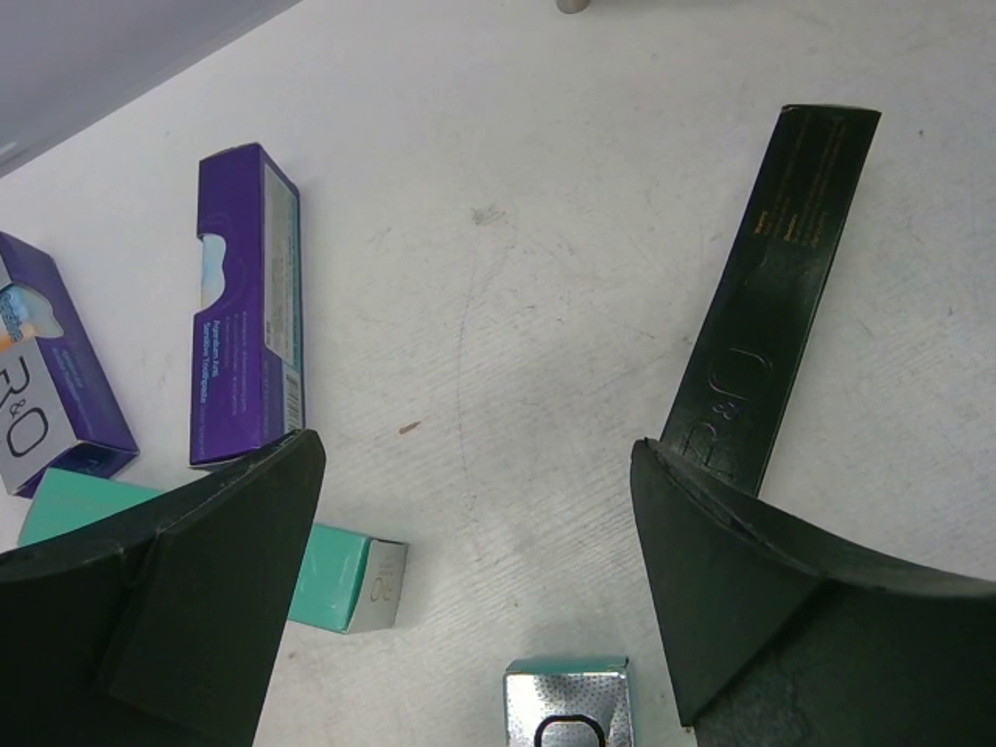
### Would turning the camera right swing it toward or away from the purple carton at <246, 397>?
Away from

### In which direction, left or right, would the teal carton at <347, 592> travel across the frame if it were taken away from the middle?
Left

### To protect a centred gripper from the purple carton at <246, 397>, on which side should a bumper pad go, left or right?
Left

